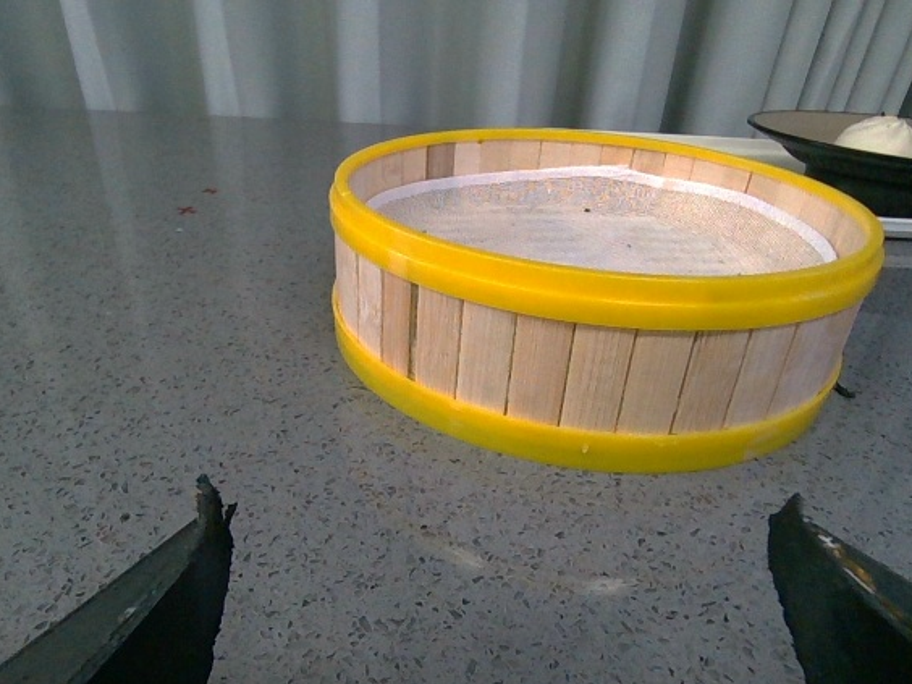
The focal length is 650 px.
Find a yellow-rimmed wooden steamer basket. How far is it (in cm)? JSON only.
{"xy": [553, 363], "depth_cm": 19.7}
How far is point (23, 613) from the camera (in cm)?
15.6
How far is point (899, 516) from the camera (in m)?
0.201
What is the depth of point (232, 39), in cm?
67.2
